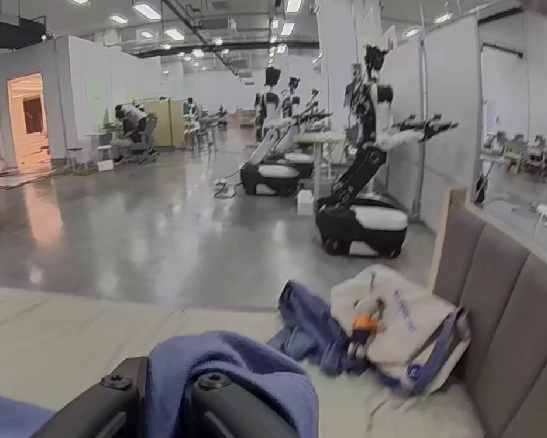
the point at <44, 272> camera distance = 6.5 feet
the point at <158, 167> observed depth = 19.2 feet
3D dist the point at <44, 272> to the point at <238, 137> = 18.2 feet
depth to the point at <23, 260> = 6.9 feet
the point at <343, 74> rearward offset from the point at <97, 344> = 15.7 feet
distance camera to the point at <238, 137> = 23.0 feet
measured depth of the point at <127, 185> = 15.0 feet
